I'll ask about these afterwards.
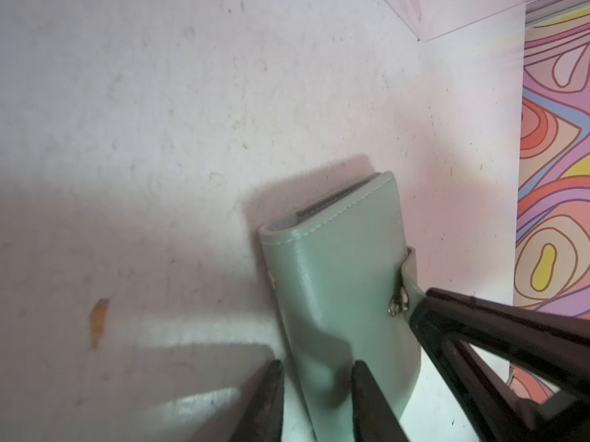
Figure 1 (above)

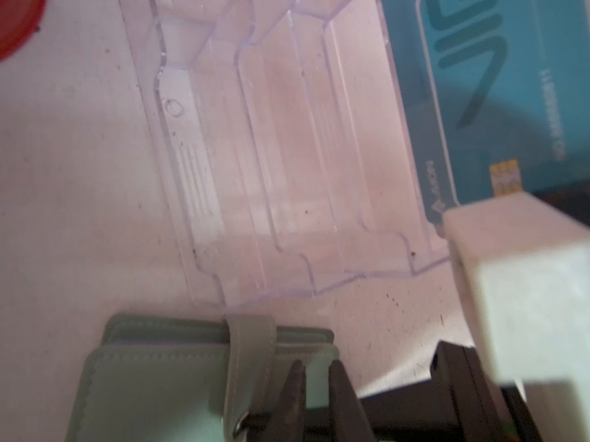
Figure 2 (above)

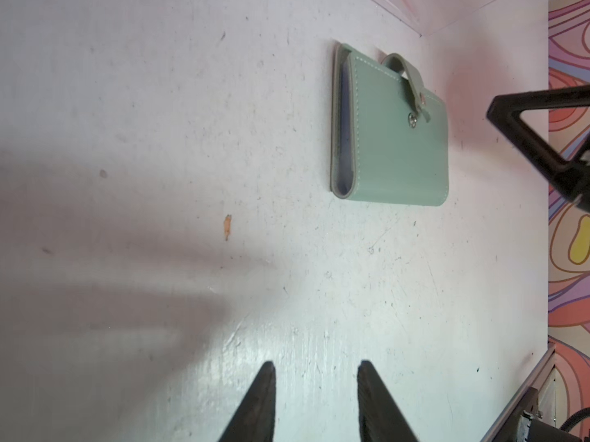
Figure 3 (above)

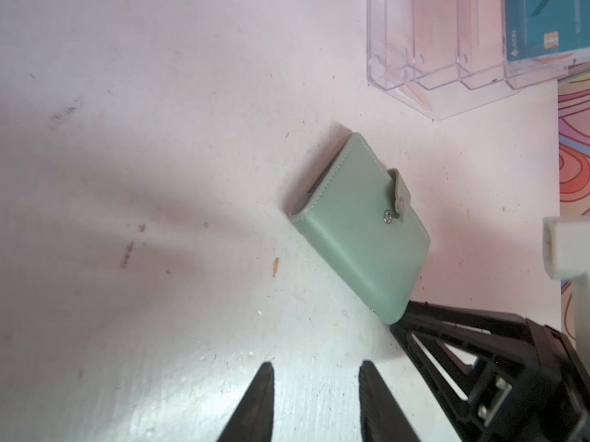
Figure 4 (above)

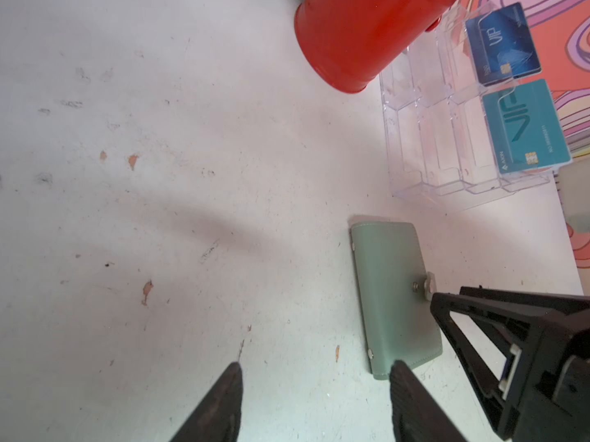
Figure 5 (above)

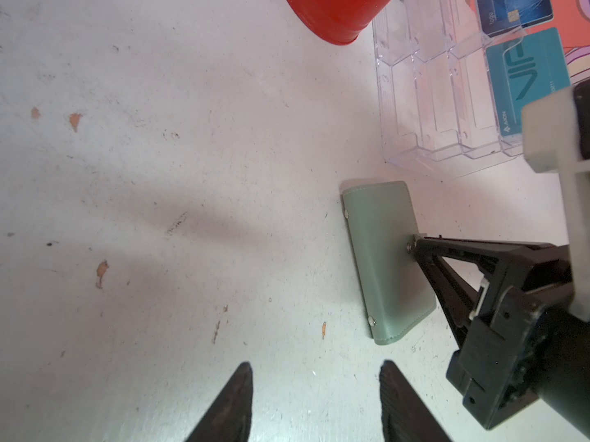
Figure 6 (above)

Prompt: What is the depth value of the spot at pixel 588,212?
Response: 3.9 inches

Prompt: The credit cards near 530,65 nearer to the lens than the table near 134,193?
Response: No

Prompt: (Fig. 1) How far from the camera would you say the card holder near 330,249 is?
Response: 3.4 inches

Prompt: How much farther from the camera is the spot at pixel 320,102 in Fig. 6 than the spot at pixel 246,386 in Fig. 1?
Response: 4.9 inches

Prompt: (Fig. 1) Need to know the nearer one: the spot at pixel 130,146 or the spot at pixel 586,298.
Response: The spot at pixel 130,146

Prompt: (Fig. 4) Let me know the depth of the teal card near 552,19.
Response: 7.1 inches

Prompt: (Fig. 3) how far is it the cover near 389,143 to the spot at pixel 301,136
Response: 2.1 inches

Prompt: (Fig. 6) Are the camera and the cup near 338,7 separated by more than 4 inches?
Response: Yes

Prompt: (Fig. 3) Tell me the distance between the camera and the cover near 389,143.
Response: 6.0 inches

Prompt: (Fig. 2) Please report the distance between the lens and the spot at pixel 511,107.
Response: 3.2 inches

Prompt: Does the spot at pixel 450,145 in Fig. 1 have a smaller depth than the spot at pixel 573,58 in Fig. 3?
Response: Yes

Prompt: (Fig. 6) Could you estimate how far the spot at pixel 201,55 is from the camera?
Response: 6.6 inches

